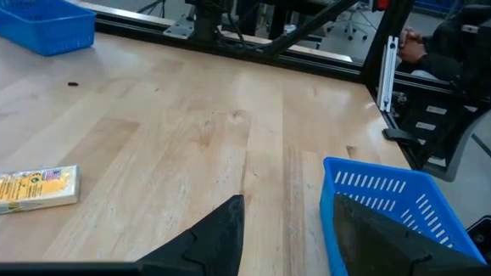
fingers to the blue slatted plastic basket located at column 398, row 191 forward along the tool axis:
6.1 in
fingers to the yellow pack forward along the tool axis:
4.2 in
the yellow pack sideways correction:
8.2 in to the left
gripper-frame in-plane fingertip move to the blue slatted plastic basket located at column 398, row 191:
5.1 in to the right, 3.0 in down
